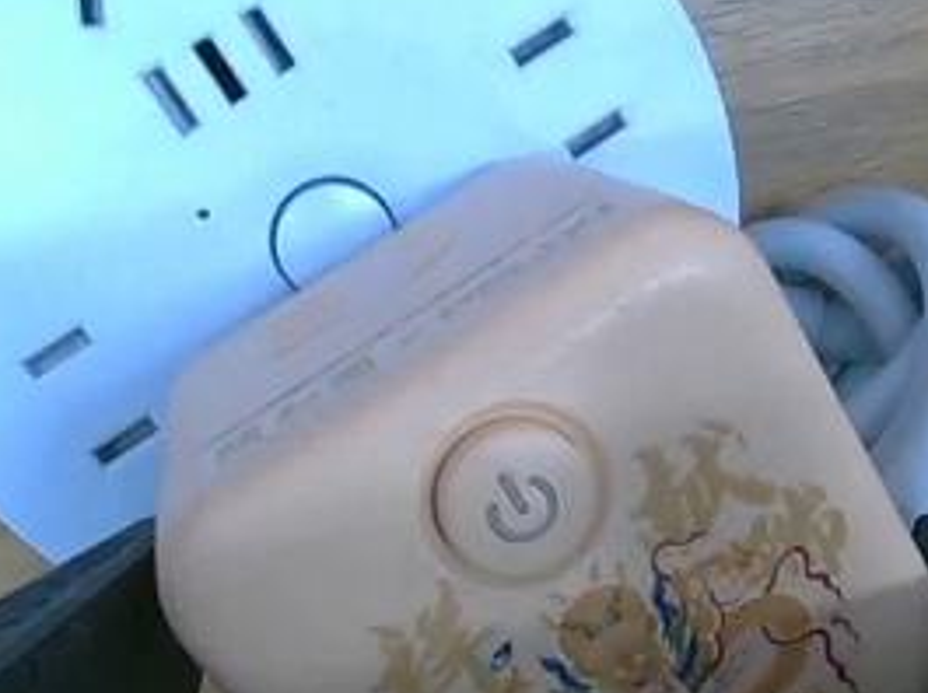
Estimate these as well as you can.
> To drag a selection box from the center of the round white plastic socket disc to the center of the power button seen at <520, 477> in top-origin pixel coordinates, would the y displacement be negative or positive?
positive
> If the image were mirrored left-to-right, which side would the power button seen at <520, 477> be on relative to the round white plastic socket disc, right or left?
left
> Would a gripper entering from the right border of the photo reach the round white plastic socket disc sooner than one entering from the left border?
no
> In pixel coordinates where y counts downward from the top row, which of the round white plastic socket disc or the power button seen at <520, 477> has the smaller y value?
the round white plastic socket disc
